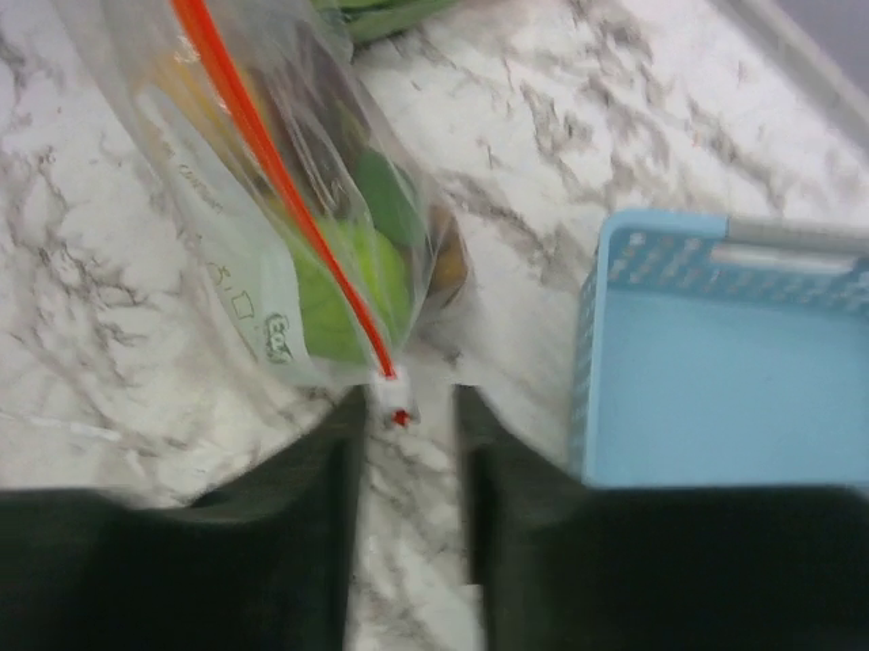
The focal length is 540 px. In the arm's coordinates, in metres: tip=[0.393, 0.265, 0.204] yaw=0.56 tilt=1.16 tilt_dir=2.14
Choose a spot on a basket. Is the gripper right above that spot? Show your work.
Basket: pixel (723, 351)
Where the gripper would land: (429, 442)
Offset right in the image ≈ 0.187 m
Offset up in the image ≈ 0.053 m
Image right, in the arm's axes = (cos(yaw), sin(yaw)) = (cos(0.56), sin(0.56)) = (0.847, 0.531)
Image up, in the arm's axes = (-sin(yaw), cos(yaw)) = (-0.531, 0.847)
Move = offset right × image right + offset up × image up = 0.187 × (0.847, 0.531) + 0.053 × (-0.531, 0.847) = (0.130, 0.144) m
New position = tip + move = (0.393, 0.265) + (0.130, 0.144) = (0.523, 0.409) m
Distance to move = √(0.130² + 0.144²) = 0.194 m
Lined up (within 0.02 m)? 0.194 ≥ 0.02, so no
